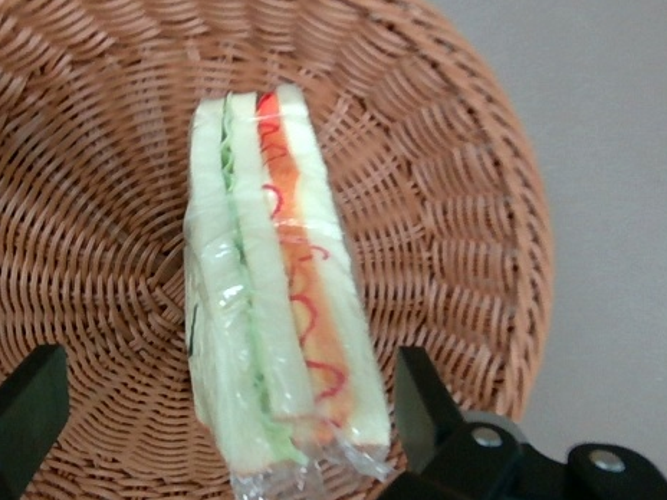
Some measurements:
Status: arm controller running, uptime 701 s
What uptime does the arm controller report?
The arm controller reports an uptime of 701 s.
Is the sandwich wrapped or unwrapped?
Wrapped in clear plastic.
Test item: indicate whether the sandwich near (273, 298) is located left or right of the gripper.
right
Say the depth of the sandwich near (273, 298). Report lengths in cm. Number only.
17.4
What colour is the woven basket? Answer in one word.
Brown
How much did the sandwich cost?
Can't tell from the photo.
